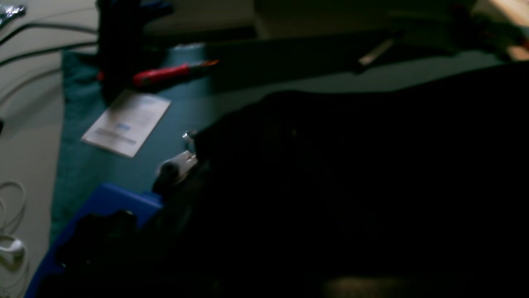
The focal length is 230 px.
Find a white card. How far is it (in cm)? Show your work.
Location: (118, 133)
Endpoints: (106, 149), (145, 93)
Size in the image = √((145 - 106)² + (149 - 93)²) = 68 px
Actual size ≈ 8.7 cm
Depth = focal length · actual size / size in the image = 230 · 8.7 / 68 = 29.4 cm
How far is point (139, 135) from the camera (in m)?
0.27
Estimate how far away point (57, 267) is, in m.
0.18
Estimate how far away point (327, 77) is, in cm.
33.4
